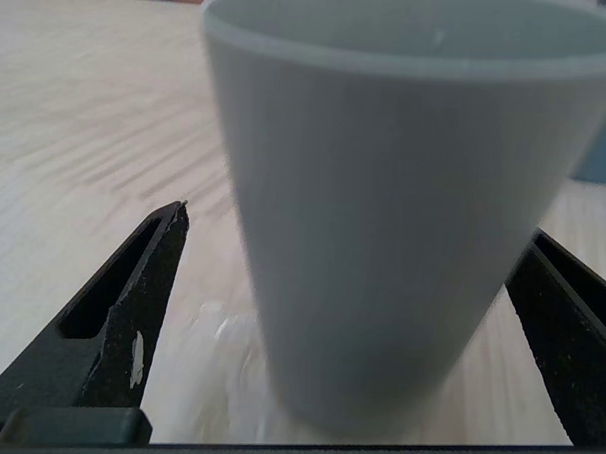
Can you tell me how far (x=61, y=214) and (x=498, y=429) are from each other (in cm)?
21.2

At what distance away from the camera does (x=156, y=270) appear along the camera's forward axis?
0.101 metres

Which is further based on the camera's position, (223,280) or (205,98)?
(205,98)

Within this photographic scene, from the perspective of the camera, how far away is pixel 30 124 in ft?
0.965

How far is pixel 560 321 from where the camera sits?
0.087 meters

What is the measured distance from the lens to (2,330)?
5.80 inches

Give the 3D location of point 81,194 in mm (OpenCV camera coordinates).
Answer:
(-121, -18, 221)

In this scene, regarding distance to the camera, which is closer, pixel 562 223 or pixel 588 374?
pixel 588 374

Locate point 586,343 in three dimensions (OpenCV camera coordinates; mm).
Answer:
(55, 23, 78)

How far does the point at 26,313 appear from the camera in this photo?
154 mm

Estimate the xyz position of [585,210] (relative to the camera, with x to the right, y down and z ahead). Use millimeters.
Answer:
(161, -10, 233)

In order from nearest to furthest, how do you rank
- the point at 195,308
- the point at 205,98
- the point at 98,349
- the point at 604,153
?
1. the point at 98,349
2. the point at 195,308
3. the point at 604,153
4. the point at 205,98

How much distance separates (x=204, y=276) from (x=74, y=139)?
0.563ft

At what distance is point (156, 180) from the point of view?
0.235 metres

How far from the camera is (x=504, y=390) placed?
134 millimetres

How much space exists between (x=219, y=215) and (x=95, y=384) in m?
0.146

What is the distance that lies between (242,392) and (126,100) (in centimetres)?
28.4

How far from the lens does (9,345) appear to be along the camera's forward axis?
0.468ft

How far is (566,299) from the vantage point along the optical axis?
8.6 cm

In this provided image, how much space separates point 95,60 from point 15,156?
0.700 ft

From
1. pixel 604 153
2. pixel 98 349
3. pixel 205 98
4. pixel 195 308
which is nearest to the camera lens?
pixel 98 349

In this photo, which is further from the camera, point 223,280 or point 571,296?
point 223,280
